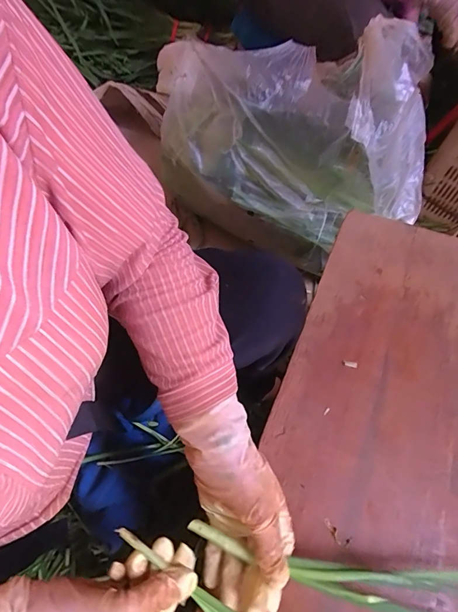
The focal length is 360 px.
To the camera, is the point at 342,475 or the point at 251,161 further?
the point at 251,161

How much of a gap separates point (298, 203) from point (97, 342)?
587 mm

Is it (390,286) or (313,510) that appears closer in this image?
(313,510)

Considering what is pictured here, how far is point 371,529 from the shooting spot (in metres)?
0.37

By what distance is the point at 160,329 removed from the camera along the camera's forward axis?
1.038ft

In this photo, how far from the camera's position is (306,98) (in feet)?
1.92

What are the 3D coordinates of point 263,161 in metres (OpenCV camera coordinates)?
(0.066, -0.278, 0.701)

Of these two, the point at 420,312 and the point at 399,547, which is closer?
the point at 399,547

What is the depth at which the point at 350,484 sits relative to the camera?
399 mm

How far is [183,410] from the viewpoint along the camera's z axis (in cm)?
31.5

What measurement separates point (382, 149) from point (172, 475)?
23.00 inches

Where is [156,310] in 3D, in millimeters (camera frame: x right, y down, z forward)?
(-63, 4, 316)

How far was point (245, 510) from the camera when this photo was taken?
0.30 m

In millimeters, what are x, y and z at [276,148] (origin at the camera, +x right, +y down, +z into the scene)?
(88, -292, 672)

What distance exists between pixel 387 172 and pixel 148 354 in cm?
53.1

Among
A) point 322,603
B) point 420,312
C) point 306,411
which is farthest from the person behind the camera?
point 420,312

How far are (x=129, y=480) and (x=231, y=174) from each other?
0.57 m

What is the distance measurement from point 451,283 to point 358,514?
34.6cm

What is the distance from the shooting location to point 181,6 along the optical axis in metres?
1.13

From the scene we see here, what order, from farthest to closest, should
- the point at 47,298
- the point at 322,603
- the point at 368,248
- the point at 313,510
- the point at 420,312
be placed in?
the point at 368,248, the point at 420,312, the point at 313,510, the point at 322,603, the point at 47,298

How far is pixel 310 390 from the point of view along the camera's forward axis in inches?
17.79

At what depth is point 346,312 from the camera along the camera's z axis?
0.51 m

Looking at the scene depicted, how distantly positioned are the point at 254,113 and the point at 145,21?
26.14 inches
